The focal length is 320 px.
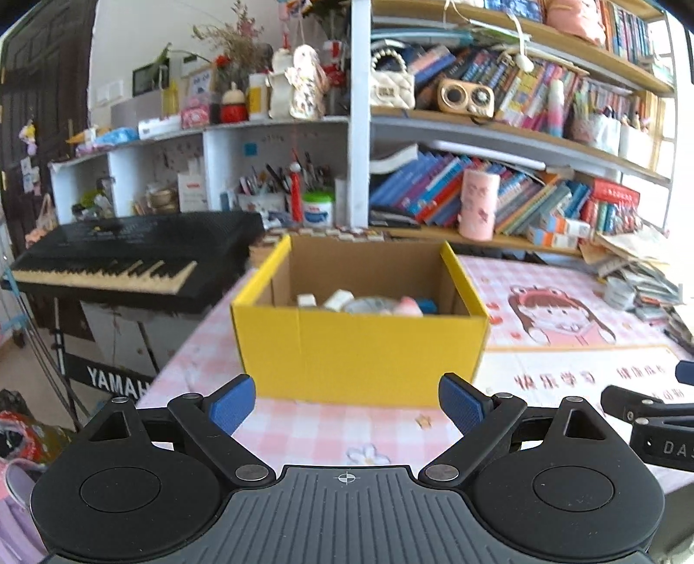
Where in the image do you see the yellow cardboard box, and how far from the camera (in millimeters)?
(359, 342), 288 millimeters

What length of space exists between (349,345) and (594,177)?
92.0cm

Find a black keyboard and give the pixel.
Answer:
[129, 256]

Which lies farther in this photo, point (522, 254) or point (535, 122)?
point (522, 254)

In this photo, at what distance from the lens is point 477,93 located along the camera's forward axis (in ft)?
1.906

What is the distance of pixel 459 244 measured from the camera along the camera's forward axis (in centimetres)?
81.7

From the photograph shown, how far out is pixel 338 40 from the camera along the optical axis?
625 mm

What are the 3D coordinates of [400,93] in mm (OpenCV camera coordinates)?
(113, -449, 599)

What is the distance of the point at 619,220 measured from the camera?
0.655 meters

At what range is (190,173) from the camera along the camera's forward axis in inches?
32.88

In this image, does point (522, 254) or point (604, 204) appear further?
point (522, 254)

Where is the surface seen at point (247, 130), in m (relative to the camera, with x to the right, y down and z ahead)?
(-0.330, -0.549, 0.920)

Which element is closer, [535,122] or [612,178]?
[535,122]

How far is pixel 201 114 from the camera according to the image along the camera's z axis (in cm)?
70.1

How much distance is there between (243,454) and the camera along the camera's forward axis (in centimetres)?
6.6

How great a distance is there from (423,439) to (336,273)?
0.277 m

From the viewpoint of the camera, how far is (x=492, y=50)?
22.04 inches

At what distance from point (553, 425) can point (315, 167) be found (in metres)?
0.985

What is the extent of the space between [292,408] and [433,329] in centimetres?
16.8

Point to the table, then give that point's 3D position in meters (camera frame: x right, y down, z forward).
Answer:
[329, 427], at (-0.019, 0.128, 0.306)
